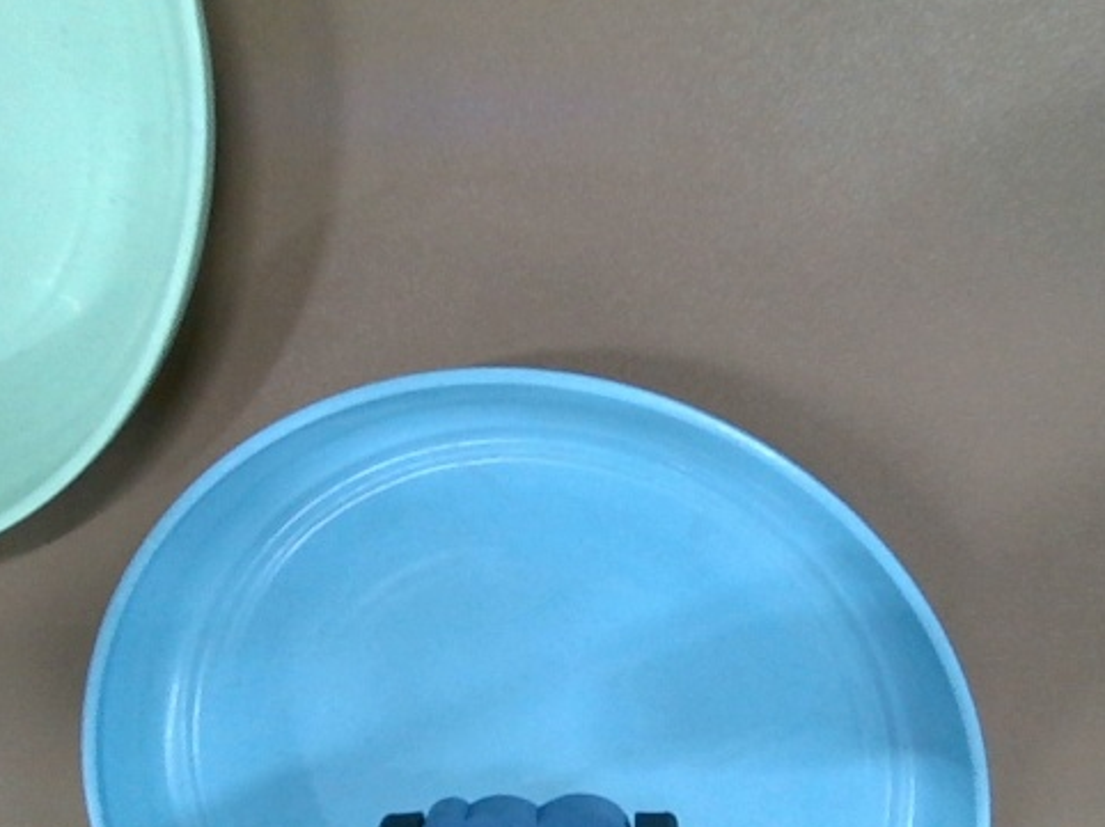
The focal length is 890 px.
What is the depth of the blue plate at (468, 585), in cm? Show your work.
Actual span ~ 18.2 cm
Edges: (92, 669), (956, 667)
Span in the image = sqrt((956 - 92)**2 + (669 - 667)**2) = 864 px
Depth = focal length * actual span / span in the image = 890 * 18.2 / 864 = 18.7 cm
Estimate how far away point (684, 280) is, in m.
0.187
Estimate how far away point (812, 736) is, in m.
0.199
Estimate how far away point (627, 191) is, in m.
0.184
